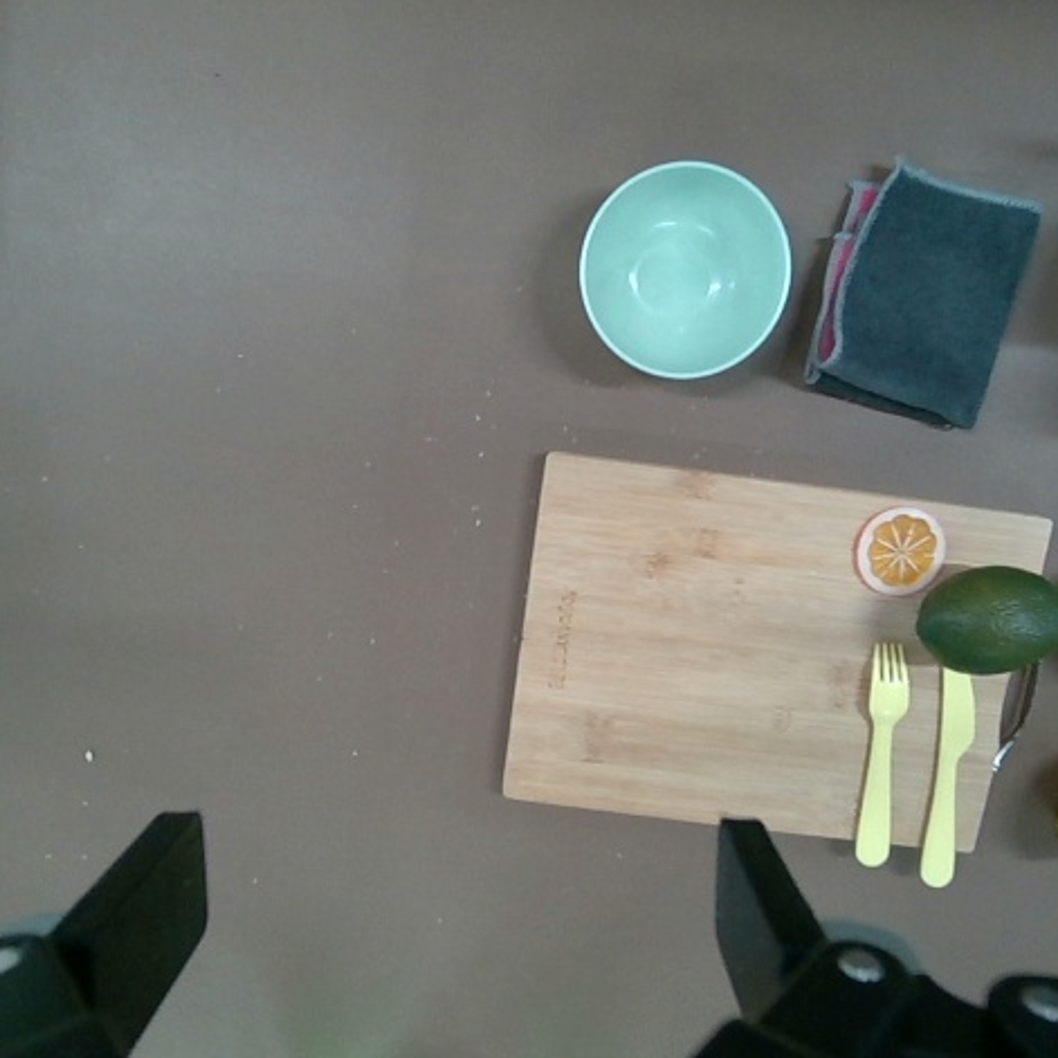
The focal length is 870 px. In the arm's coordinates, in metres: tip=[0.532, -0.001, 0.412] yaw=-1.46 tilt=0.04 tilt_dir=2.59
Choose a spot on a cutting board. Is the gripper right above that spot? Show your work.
Cutting board: at (704, 625)
Where the gripper would land: (520, 518)
Offset right in the image ≈ 0.119 m
Offset up in the image ≈ -0.071 m
Image right, in the arm's axes = (cos(yaw), sin(yaw)) = (cos(-1.46), sin(-1.46)) = (0.111, -0.994)
Image up, in the arm's axes = (-sin(yaw), cos(yaw)) = (0.994, 0.111)
Move = offset right × image right + offset up × image up = 0.119 × (0.111, -0.994) + (-0.071) × (0.994, 0.111) = (-0.057, -0.126) m
Goal = tip + move = (0.532, -0.001) + (-0.057, -0.126) = (0.475, -0.127) m
Length of the move = √((-0.057)² + (-0.126)²) = 0.138 m
Lined up (within 0.02 m)? 0.138 ≥ 0.02, so no
